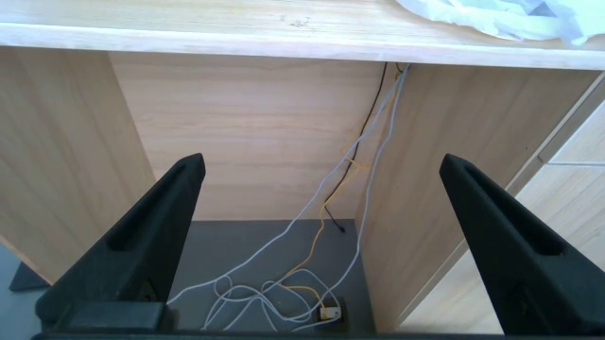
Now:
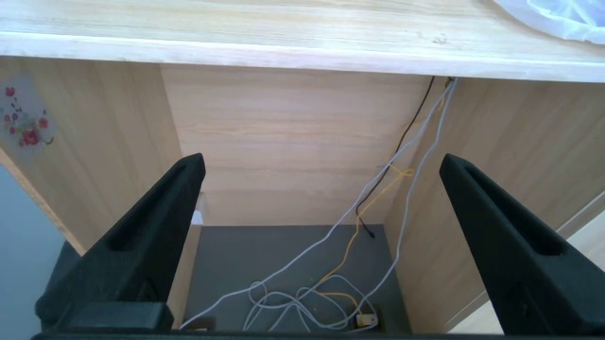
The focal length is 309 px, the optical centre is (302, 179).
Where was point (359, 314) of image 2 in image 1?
[322, 308]
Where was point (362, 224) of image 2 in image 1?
[331, 218]
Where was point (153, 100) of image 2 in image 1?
[101, 93]
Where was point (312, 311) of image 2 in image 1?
[276, 304]
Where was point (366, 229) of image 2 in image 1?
[335, 224]
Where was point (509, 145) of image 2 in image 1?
[446, 135]
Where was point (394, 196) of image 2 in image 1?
[361, 191]
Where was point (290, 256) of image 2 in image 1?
[258, 250]
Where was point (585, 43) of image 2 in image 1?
[451, 25]
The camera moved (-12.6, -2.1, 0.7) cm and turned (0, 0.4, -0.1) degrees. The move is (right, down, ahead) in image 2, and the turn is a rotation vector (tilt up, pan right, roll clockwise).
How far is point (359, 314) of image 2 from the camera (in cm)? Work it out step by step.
In image 1: (322, 308)
Lens distortion: small
Without the rotation = (322, 308) rotated by (0, -0.4, 0.1) degrees = (320, 308)
Shift in x = 320 - 359 = -39 px
Pixels from centre = 320 - 302 = 18 px
Depth = (focal length × move right - pixels from centre × move ahead) / shift = (309 × (-12.6) - 18 × 0.7) / (-39) = (-3893.4 - 12.6) / (-39) = -3906 / (-39) = 100.2 cm
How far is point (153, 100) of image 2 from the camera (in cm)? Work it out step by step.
In image 1: (101, 93)
Lens distortion: small
Without the rotation = (101, 93) rotated by (0, -0.4, 0.1) degrees = (98, 92)
Shift in x = 98 - 153 = -55 px
Pixels from centre = 98 - 302 = -204 px
Depth = (focal length × move right - pixels from centre × move ahead) / shift = (309 × (-12.6) - (-204) × 0.7) / (-55) = (-3893.4 - (-142.8)) / (-55) = -3750.6 / (-55) = 68.2 cm
